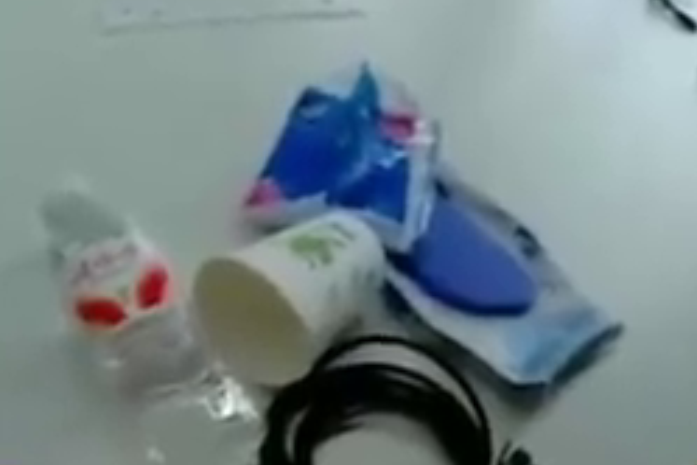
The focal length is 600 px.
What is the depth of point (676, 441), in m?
0.316
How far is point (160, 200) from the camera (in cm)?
37.0
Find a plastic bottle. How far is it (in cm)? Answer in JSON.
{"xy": [118, 289], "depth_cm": 24.7}
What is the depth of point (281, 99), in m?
0.481
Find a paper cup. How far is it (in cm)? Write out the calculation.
Position in the image: (275, 298)
Edges: (269, 235), (317, 355)
Span in the image = sqrt((317 - 269)^2 + (355 - 235)^2) = 129 px
True span: about 6.0 cm
Depth = focal length * true span / span in the image = 600 * 6.0 / 129 = 27.9 cm
